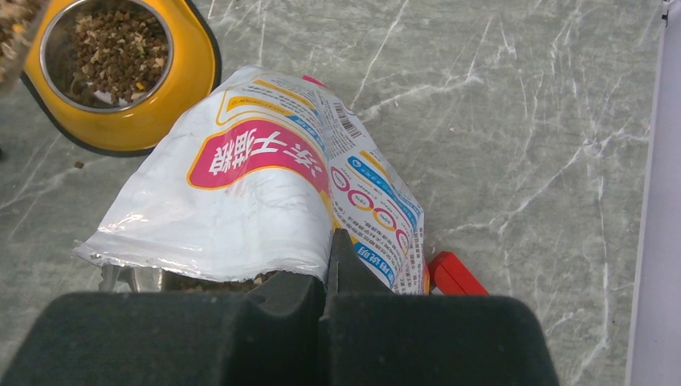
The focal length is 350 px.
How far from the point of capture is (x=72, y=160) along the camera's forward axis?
40.7 centimetres

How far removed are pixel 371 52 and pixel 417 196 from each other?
194 mm

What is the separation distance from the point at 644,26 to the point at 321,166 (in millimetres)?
576

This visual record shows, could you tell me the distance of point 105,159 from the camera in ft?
1.343

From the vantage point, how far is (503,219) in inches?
17.03

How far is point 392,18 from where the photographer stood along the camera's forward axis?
457 millimetres

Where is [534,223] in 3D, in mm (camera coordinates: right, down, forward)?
(235, 40, 435)

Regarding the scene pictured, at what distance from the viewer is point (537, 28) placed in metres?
0.470

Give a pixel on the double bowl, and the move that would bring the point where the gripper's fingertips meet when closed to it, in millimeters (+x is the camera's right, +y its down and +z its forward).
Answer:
[173,105], offset (-191, -116, 244)

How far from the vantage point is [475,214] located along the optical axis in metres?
0.431

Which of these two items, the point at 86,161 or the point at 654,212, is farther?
the point at 654,212

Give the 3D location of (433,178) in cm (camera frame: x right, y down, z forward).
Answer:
(10.7, -1.6, 43.3)

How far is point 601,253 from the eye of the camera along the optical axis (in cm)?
43.6

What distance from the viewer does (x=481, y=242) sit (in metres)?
0.427

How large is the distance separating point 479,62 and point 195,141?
1.325 feet

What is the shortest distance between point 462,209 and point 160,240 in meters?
0.362

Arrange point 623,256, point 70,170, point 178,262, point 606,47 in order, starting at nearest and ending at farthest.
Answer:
1. point 178,262
2. point 70,170
3. point 623,256
4. point 606,47

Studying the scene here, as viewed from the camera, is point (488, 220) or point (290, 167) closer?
point (290, 167)
